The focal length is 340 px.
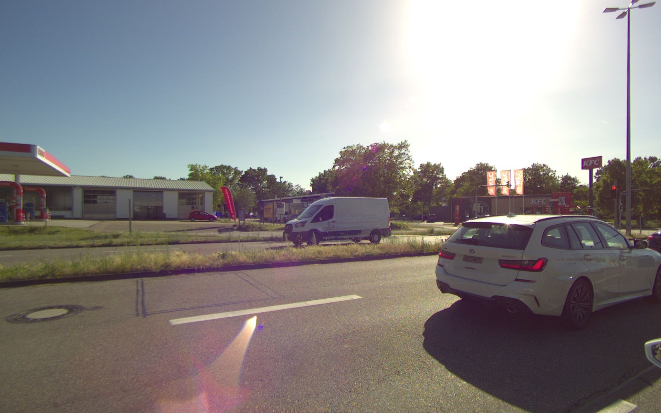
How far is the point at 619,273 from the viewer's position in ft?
16.7

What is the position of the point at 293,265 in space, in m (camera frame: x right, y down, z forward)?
(-1.05, 1.43, 8.86)

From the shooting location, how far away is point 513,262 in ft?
13.7

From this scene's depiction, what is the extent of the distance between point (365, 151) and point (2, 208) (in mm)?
31639

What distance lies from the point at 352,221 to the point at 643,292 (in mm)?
12600

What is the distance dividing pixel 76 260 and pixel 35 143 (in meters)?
26.2

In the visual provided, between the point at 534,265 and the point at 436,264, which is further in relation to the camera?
the point at 436,264

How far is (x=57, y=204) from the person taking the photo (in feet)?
150

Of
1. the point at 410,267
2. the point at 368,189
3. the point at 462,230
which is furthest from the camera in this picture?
the point at 368,189

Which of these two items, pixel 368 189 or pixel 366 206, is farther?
pixel 368 189

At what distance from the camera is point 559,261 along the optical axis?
4329 millimetres

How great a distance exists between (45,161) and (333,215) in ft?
92.1

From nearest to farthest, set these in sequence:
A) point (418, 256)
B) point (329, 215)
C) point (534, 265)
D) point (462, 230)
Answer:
point (534, 265)
point (462, 230)
point (418, 256)
point (329, 215)

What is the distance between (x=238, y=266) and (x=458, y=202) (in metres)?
75.9

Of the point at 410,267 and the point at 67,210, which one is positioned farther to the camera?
the point at 67,210

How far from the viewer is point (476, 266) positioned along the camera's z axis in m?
4.70

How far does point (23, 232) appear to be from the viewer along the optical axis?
20336 millimetres

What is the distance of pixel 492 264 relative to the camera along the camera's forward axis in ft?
14.6

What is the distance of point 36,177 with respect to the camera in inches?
1823

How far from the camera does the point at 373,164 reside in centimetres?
3138

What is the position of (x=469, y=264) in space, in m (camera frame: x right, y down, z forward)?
(1.92, 0.76, 4.77)

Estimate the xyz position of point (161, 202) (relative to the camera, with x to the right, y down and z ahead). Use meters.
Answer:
(-25.98, -0.89, 51.48)

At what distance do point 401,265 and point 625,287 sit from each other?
4810mm
